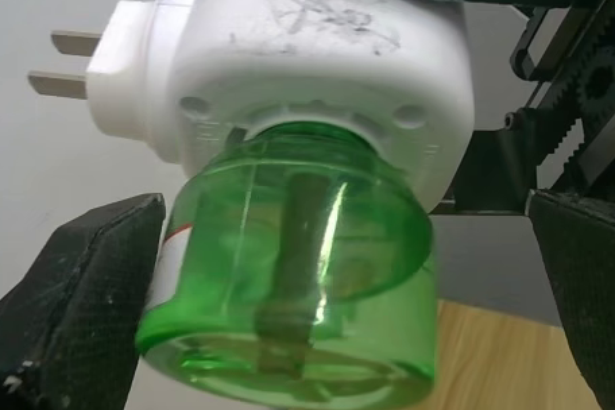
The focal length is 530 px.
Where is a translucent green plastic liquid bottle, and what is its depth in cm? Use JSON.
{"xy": [294, 302], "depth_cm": 6.5}
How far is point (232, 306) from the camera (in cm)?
6.6
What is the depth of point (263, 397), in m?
0.076
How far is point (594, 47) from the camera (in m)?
0.105
